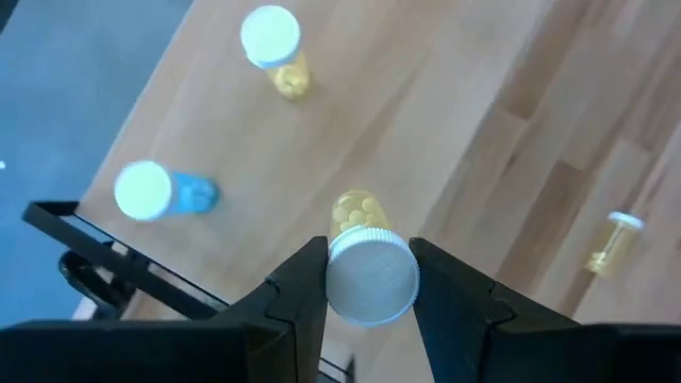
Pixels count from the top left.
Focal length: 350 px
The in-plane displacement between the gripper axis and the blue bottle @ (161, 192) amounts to 4 inches left and 0 inches up.
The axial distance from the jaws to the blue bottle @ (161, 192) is 2 inches.
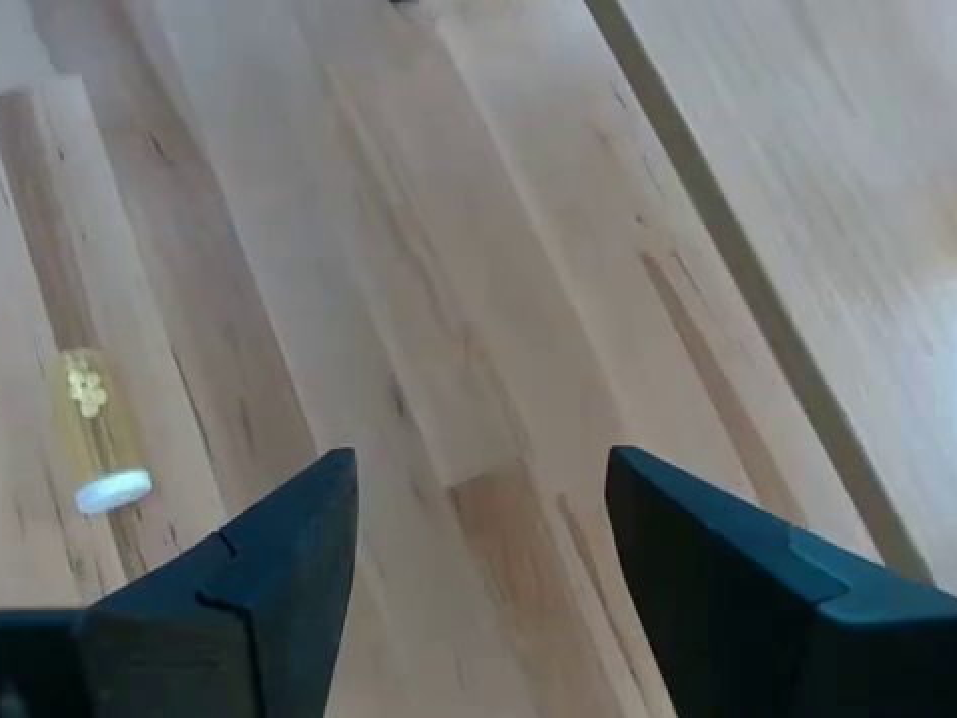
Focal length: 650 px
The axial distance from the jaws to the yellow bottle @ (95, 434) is 6 inches.
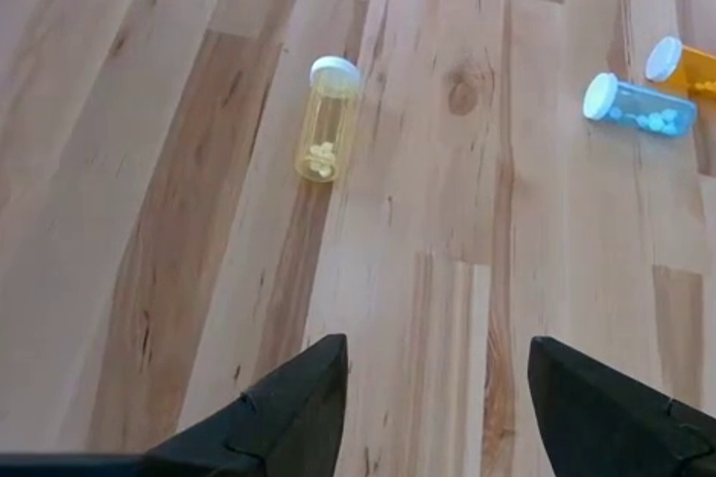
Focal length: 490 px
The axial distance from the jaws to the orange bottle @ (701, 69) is 10 inches.
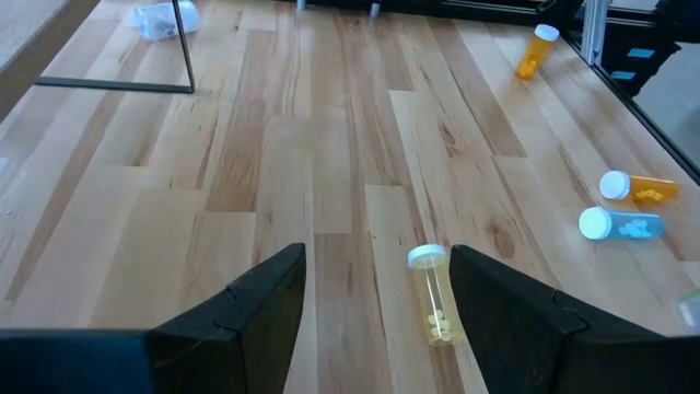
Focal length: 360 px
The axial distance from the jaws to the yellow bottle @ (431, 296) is 4 inches.
